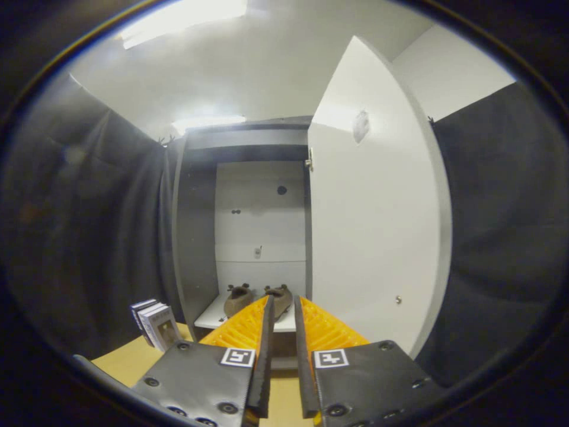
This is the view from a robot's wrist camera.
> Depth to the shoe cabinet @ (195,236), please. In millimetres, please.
510mm
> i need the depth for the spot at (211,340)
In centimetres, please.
7.5cm
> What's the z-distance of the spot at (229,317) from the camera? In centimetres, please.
42.7cm
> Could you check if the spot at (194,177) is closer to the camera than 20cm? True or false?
false
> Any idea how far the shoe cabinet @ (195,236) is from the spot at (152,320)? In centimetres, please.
41.4cm
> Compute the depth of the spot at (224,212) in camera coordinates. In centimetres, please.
71.7cm
